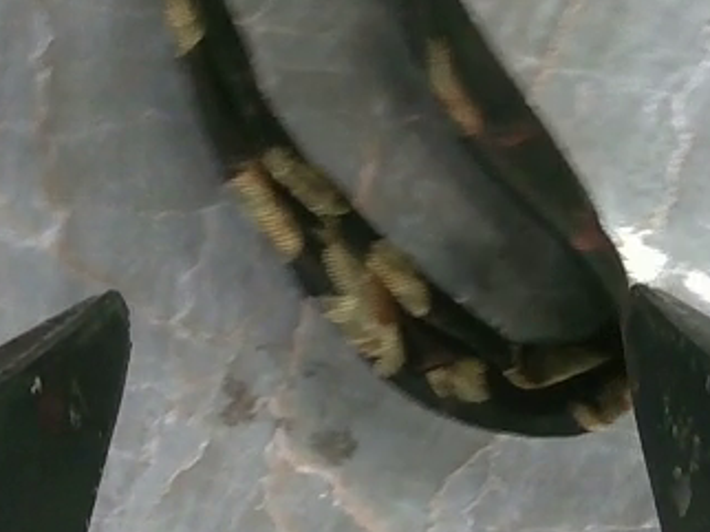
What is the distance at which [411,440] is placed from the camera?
217mm

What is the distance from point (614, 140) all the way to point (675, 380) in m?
0.080

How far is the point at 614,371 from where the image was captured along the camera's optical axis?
0.188 metres

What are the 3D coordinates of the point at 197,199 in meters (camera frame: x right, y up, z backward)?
(-0.036, 0.015, -0.199)

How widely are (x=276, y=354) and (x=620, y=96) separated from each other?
0.100m

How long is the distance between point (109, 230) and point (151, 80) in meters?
0.037

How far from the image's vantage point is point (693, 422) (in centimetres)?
11.6

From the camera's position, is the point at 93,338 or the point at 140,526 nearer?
the point at 93,338

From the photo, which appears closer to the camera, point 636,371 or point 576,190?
point 636,371

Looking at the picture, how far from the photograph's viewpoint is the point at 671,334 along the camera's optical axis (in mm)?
124

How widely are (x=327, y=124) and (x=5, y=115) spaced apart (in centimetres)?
7.3

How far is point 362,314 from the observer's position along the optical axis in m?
0.173

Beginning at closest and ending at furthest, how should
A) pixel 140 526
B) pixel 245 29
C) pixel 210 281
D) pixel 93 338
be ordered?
1. pixel 93 338
2. pixel 245 29
3. pixel 210 281
4. pixel 140 526

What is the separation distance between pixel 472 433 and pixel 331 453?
35mm

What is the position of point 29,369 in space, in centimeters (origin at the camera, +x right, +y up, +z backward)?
(-4.1, -1.3, -11.1)

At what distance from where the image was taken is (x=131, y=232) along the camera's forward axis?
203mm

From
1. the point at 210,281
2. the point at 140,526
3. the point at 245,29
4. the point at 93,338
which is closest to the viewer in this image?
the point at 93,338

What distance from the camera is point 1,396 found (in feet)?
0.337

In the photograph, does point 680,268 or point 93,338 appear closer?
point 93,338

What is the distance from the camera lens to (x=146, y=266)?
206 mm

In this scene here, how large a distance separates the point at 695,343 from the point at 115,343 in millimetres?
90

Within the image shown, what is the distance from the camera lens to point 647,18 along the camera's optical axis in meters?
0.180

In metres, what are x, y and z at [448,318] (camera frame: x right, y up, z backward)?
(0.021, -0.012, -0.195)
